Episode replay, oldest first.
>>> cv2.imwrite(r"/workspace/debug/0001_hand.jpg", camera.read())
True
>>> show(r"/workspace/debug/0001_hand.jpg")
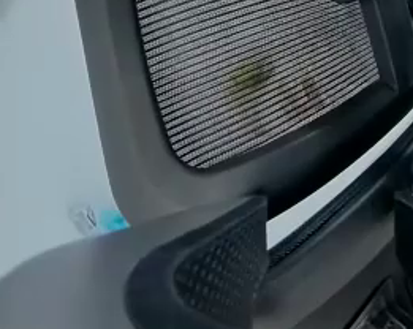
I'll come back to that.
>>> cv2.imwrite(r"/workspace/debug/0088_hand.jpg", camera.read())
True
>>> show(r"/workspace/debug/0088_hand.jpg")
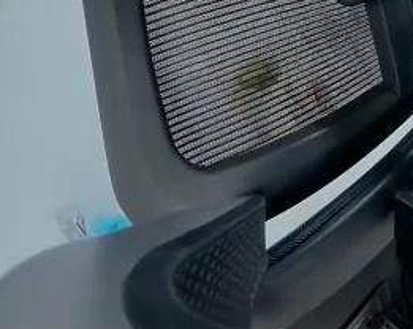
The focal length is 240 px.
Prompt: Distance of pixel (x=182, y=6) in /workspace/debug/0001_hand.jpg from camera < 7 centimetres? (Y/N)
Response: N

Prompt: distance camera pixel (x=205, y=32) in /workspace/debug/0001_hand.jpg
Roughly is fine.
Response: 9 centimetres

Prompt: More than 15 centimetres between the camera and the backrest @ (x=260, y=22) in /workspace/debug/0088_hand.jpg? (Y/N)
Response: N

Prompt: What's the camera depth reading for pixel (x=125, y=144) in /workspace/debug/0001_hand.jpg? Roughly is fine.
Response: 10 centimetres

